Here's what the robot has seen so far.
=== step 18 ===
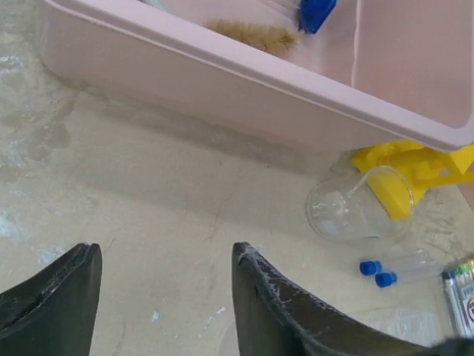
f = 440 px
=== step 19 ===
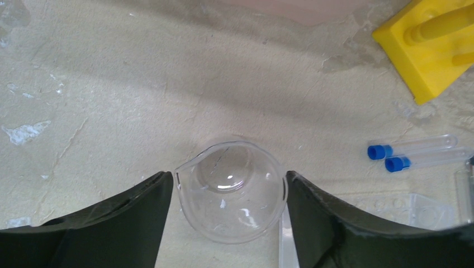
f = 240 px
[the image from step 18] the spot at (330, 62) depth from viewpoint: 417 mm.
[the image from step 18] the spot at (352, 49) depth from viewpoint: 401 mm.
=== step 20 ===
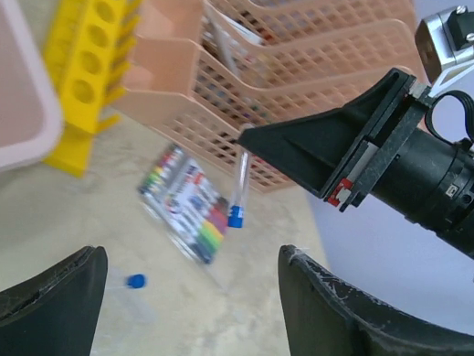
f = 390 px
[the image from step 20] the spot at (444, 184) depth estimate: 258 mm.
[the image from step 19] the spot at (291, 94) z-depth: 199 mm.
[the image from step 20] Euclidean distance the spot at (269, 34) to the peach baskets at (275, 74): 76 mm.
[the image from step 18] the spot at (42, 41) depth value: 258 mm.
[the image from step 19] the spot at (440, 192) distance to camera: 229 mm.
